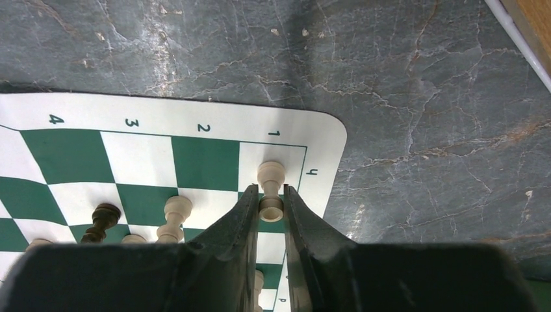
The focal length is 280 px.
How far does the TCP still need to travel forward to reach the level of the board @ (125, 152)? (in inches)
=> 0.8 inches.
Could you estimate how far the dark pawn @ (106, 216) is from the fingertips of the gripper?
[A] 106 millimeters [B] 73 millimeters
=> [A]
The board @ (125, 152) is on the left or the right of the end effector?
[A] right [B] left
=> [B]
